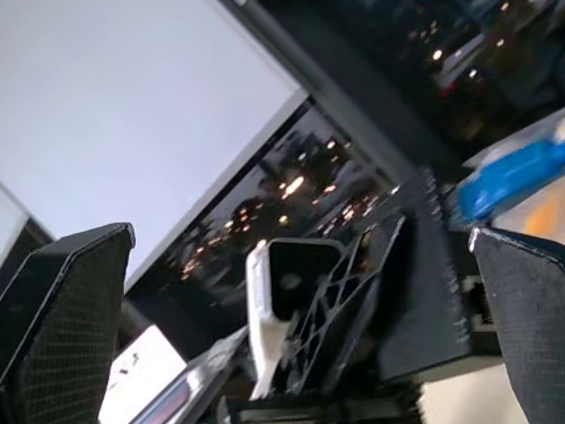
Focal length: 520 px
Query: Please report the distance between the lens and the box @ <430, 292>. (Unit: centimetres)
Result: ~13.5 centimetres
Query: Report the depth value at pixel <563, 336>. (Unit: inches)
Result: ~3.0 inches
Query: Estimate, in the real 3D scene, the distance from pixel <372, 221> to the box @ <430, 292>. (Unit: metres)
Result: ~0.032 metres
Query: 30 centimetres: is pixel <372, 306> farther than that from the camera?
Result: No
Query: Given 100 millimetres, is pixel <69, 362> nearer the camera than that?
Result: Yes
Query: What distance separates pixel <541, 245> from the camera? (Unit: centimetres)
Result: ~8.5 centimetres
